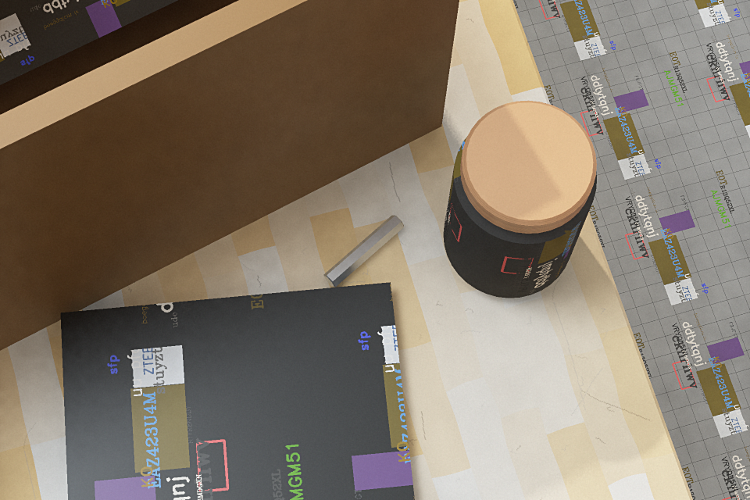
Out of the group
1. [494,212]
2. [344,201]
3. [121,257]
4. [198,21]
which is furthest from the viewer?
[344,201]

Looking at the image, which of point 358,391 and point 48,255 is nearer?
point 48,255

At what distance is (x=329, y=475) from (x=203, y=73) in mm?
238

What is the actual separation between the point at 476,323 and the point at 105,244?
0.667 ft

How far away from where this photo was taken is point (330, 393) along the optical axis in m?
0.830

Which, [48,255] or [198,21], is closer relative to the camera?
[198,21]

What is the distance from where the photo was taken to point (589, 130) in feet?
5.875

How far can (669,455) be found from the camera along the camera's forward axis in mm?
835

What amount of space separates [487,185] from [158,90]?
0.567 ft

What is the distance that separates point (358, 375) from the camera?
2.735 ft

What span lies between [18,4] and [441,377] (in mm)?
294

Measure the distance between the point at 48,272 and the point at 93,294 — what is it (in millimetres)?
61

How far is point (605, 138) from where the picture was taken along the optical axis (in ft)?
5.866

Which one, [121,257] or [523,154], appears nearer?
[523,154]

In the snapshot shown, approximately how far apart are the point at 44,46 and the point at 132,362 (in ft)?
0.569

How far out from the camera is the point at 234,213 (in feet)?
2.782

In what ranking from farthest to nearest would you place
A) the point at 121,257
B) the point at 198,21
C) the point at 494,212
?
the point at 121,257
the point at 494,212
the point at 198,21

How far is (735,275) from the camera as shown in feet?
5.701

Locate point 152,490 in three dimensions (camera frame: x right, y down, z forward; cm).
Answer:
(-11.3, 12.2, 81.2)

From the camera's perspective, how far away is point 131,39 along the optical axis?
2.969 ft

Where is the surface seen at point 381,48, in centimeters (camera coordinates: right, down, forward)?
(0.3, -9.5, 75.6)

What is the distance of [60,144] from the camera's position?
2.205 ft

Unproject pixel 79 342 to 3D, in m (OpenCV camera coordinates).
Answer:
(-0.155, 0.048, 0.837)
